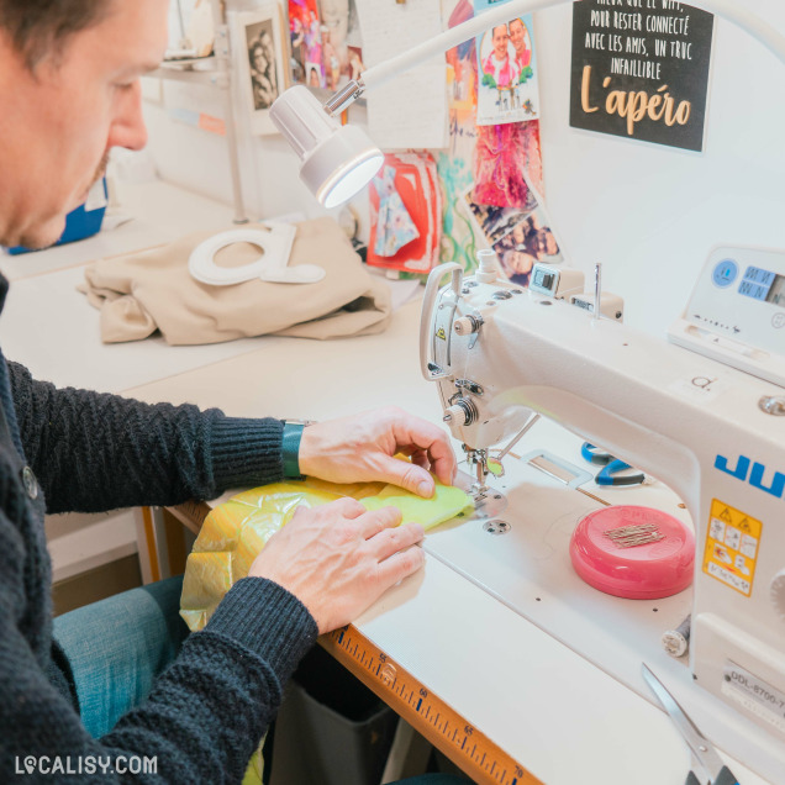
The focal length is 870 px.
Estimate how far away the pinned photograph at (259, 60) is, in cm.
209.6
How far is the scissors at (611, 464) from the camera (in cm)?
110.4
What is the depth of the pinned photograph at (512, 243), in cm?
156.3
